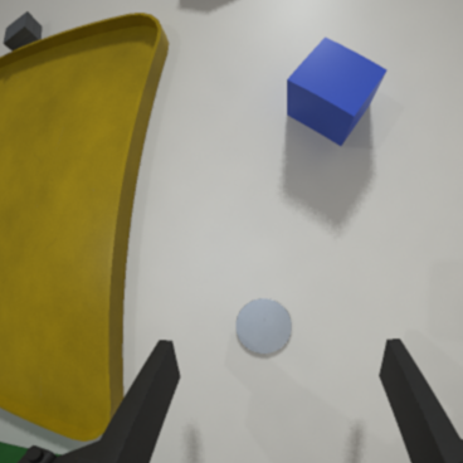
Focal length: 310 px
Projected onto the approach axis, the distance from the fingertips to the cube near (24, 34) comes to 9.6 centimeters.
Measured left/right from the fingertips, the cube near (24, 34) sits 18.2 centimeters to the left.
To grasp the cube near (332, 89), the jaws have to slide right.
